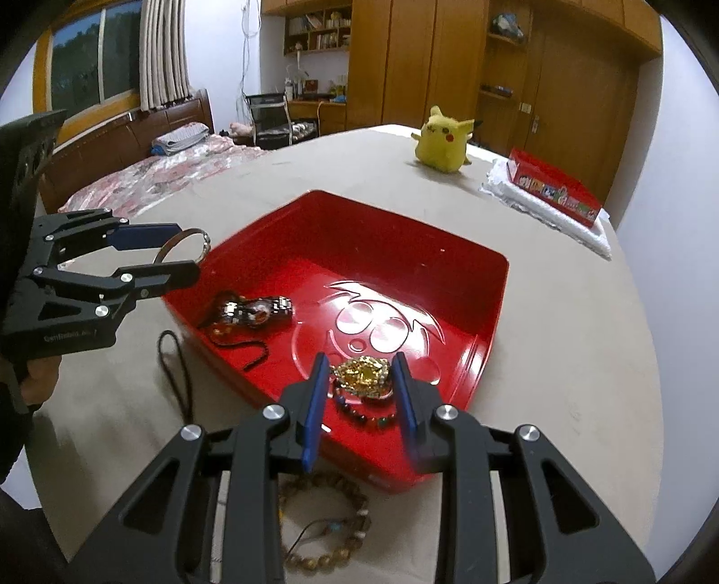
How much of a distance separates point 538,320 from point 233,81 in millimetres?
3244

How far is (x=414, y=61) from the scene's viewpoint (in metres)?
1.48

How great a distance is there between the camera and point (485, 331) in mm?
222

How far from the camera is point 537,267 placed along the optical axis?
0.36m

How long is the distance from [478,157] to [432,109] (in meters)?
0.31

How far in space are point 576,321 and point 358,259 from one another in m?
0.31

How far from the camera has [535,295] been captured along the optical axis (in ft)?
1.03

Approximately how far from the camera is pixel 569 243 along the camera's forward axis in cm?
44.4

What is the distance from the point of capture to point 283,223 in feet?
1.01

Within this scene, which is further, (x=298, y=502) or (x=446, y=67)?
(x=446, y=67)

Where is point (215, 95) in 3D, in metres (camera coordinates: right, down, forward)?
(-1.460, -2.008, 1.949)

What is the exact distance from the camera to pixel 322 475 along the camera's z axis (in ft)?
0.52

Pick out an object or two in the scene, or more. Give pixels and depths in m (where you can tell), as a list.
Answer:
- silver bangle (184, 236)
- watch (255, 309): 0.255 m
- white cloth (548, 213): 0.478 m
- red tray (476, 287): 0.278 m
- Pikachu plush (443, 139): 0.538 m
- wooden bead bracelet (324, 521)

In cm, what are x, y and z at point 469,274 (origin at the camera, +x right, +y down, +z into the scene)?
(11.6, -2.1, 27.9)

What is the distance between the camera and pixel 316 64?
7.619ft

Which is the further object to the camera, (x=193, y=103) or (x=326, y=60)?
(x=326, y=60)

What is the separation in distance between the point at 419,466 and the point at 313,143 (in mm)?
831

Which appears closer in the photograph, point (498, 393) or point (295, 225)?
point (498, 393)
